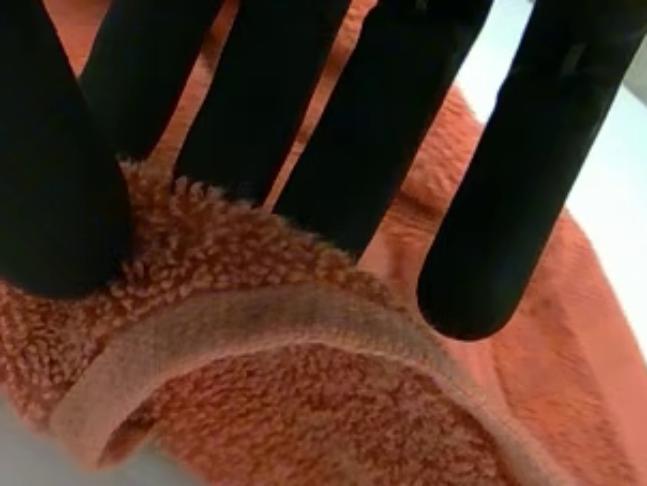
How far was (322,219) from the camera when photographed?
133 mm

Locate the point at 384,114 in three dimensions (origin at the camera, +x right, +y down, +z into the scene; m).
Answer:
(0.009, -0.020, 0.134)

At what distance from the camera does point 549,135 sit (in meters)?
0.125

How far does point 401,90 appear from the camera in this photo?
134 mm

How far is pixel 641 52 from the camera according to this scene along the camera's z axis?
613mm

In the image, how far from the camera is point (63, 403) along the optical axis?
0.389ft

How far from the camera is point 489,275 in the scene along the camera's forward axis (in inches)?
4.97

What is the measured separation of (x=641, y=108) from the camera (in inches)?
22.92

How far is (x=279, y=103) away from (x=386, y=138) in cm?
1.8

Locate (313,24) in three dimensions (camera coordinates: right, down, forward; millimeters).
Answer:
(-2, -34, 136)

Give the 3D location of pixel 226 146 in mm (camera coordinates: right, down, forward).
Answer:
(-16, -15, 134)

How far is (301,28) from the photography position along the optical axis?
0.443ft

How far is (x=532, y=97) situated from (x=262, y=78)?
4.0cm

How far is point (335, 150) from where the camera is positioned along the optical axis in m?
0.134

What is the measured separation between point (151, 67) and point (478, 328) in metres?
0.064
